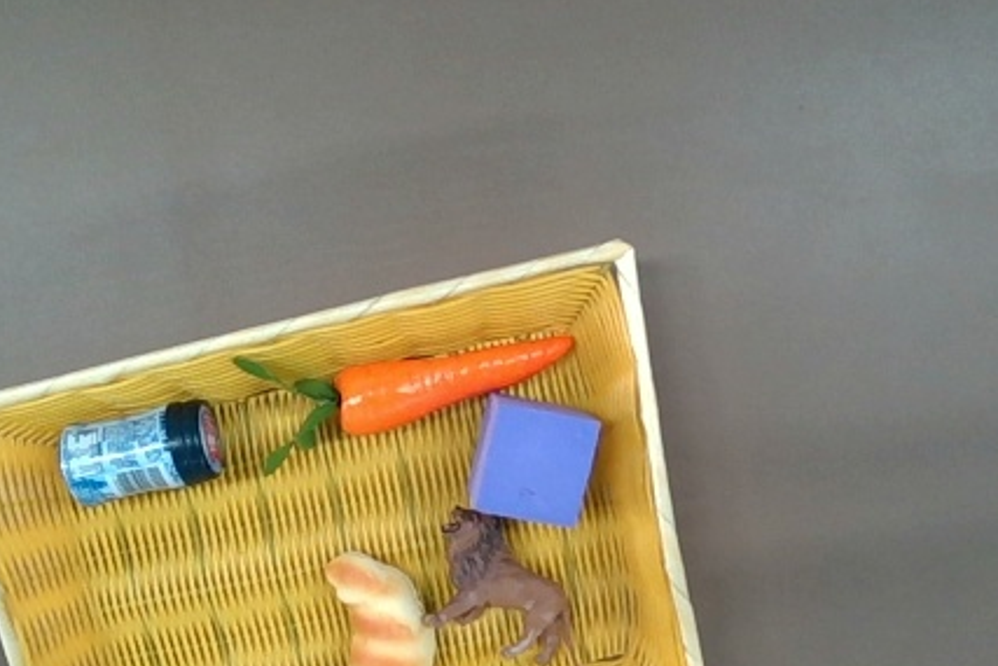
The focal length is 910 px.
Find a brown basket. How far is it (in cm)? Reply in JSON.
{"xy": [169, 618], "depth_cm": 56.8}
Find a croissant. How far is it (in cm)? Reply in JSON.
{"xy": [393, 643], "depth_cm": 54.6}
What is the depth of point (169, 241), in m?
0.533
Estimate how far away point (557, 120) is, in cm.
53.3
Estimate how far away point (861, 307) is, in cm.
55.8
